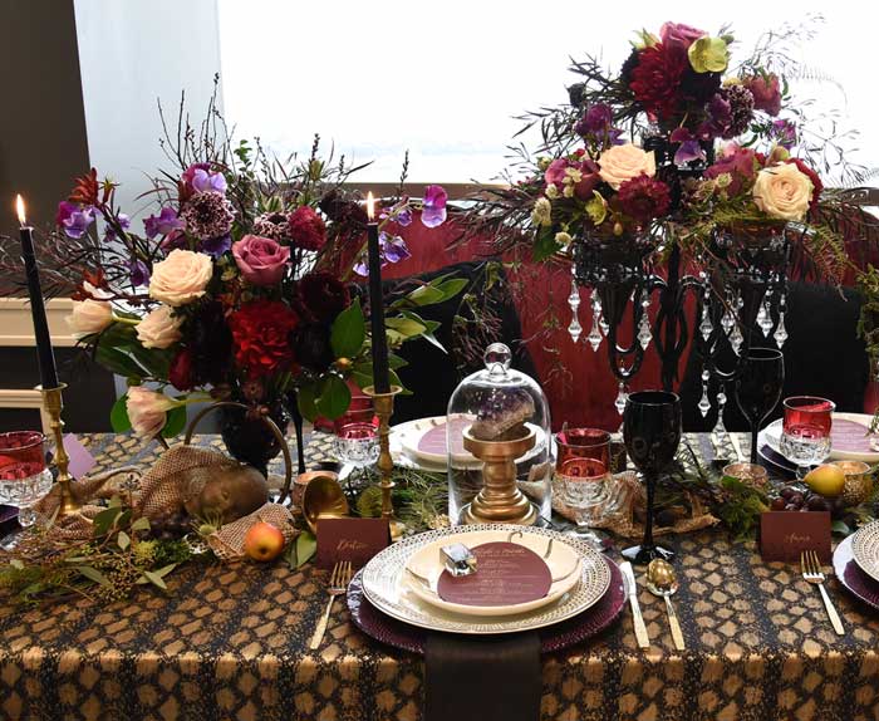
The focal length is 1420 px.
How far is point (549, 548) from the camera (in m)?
1.709
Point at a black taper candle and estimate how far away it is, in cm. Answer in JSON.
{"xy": [377, 304], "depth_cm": 170.7}
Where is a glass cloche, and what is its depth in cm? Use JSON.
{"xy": [499, 446], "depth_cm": 180.9}
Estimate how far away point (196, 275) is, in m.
1.777
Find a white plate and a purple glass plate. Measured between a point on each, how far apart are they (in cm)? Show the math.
White plate: pixel (433, 617), depth ~ 158.7 cm
Purple glass plate: pixel (546, 636), depth ~ 156.4 cm
Offset in the image plane ~ 12.5 cm
Depth offset = 158.7 - 156.4 = 2.3 cm
Straight-line distance = sqrt(offset in the image plane**2 + depth offset**2) = sqrt(12.5**2 + 2.3**2) = 12.7 cm
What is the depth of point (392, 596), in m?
1.632
